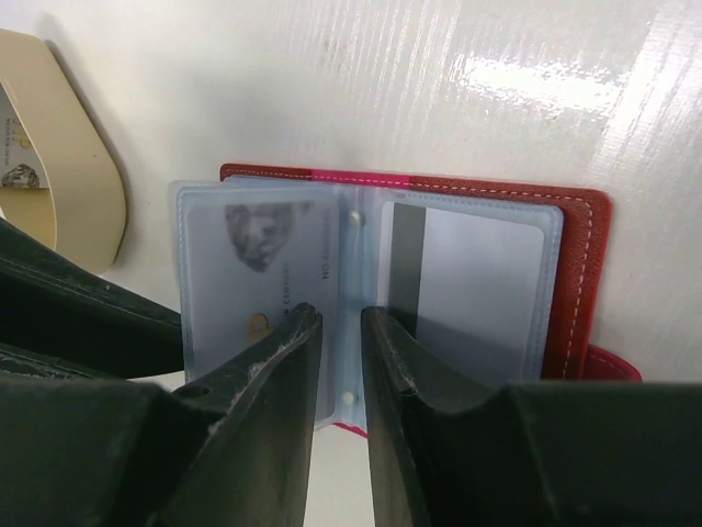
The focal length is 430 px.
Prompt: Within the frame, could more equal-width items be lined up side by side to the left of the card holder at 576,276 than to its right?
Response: yes

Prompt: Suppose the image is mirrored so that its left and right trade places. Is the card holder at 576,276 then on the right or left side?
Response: left

